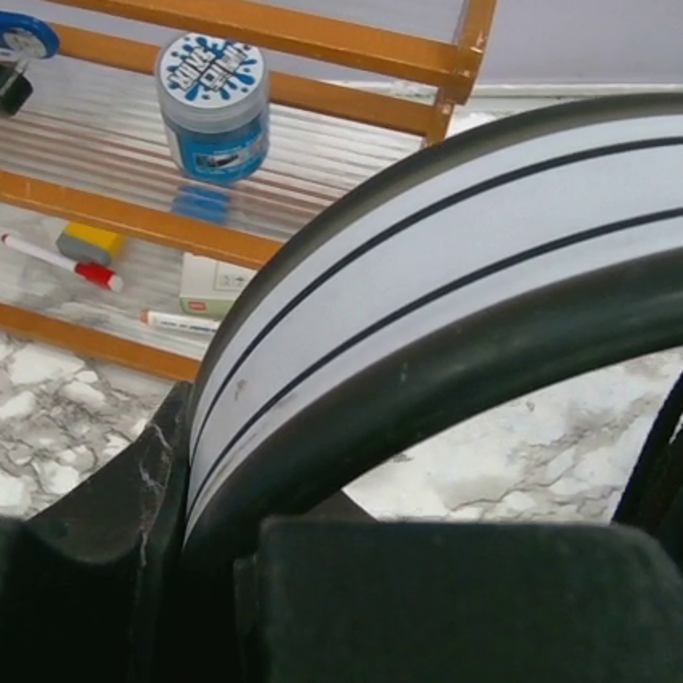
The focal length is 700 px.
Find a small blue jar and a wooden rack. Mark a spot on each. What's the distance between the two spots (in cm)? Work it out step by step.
Small blue jar: pixel (211, 73), depth ≈ 38.7 cm
Wooden rack: pixel (69, 161), depth ≈ 44.9 cm
Difference in the image plane ≈ 10.2 cm
Depth difference = 44.9 − 38.7 = 6.2 cm
Total distance = √(difference in the image plane² + depth difference²) = √(10.2² + 6.2²) = 11.9 cm
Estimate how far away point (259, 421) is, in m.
0.081
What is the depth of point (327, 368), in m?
0.077
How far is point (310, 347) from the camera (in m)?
0.082
